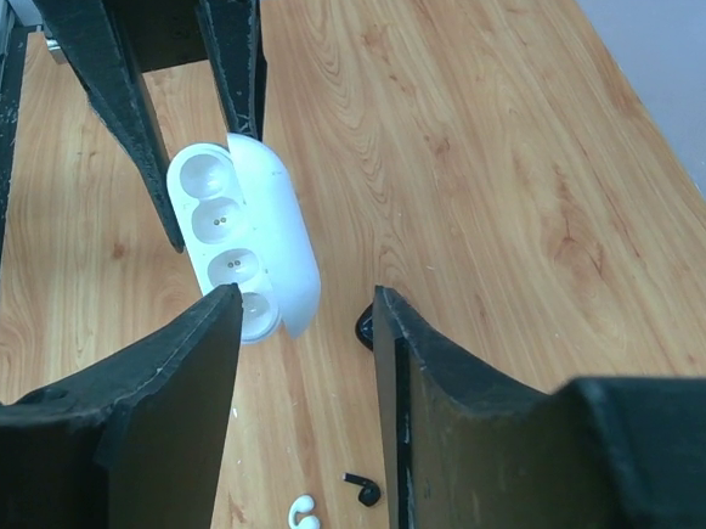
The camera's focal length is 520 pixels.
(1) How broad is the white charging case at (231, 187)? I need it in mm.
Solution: ~37 mm.
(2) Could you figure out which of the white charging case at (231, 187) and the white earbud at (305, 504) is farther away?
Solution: The white earbud.
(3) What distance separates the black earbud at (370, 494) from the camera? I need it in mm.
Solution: ~398 mm.
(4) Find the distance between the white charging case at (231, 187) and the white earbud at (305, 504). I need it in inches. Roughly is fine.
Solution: ~13 in.
